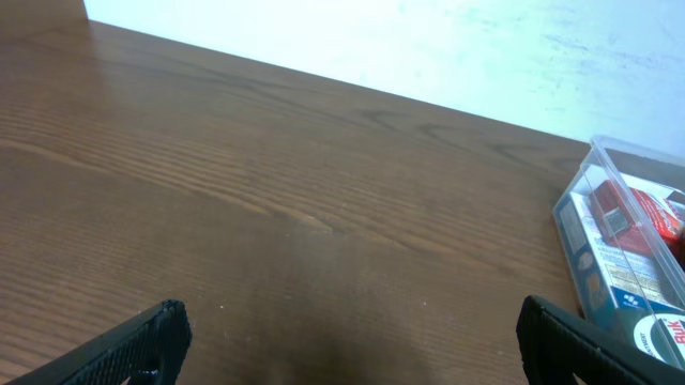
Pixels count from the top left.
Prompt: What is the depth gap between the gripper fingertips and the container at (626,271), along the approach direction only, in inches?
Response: 6.8

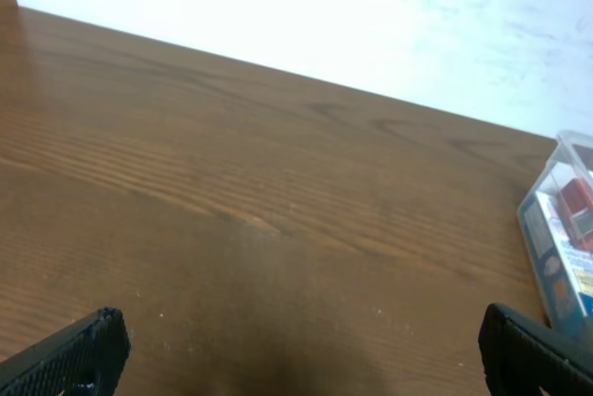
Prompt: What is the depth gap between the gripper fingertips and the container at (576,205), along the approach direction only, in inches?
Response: 9.0

